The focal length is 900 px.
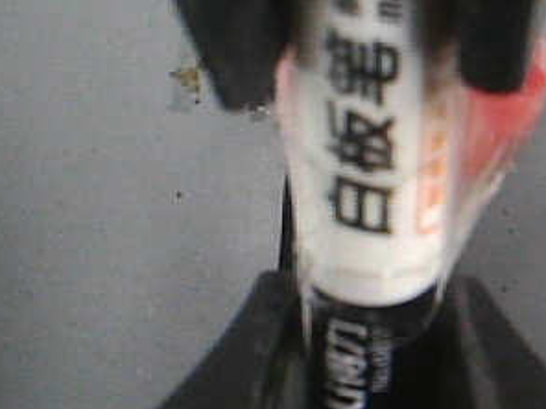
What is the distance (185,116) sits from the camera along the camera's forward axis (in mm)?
1071

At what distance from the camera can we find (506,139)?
0.095m

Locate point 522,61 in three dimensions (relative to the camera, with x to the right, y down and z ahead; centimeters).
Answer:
(1.9, -1.1, 6.7)

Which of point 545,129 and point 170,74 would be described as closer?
point 545,129

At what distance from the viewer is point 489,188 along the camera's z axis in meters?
0.100

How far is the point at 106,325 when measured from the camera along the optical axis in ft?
3.426

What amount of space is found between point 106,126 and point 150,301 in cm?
20.6

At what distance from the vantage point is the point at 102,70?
3.511ft

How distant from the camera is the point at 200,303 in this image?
1055 mm

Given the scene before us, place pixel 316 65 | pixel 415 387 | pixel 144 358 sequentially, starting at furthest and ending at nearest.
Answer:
pixel 144 358 > pixel 415 387 > pixel 316 65

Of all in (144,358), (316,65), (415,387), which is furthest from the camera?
(144,358)

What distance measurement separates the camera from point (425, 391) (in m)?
0.101

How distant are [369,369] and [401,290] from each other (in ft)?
0.037

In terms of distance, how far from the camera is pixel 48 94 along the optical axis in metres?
1.062

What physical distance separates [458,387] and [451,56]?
0.035 metres

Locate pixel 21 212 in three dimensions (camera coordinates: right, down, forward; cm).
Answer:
(-27.6, 0.7, 104.5)

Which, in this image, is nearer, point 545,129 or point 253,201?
point 545,129

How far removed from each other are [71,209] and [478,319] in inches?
38.70

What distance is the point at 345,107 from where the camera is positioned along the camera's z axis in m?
0.078

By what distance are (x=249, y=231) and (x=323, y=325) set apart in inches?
38.24

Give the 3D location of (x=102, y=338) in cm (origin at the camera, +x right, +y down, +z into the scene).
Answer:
(-18.6, 14.6, 104.3)

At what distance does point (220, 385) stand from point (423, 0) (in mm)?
41
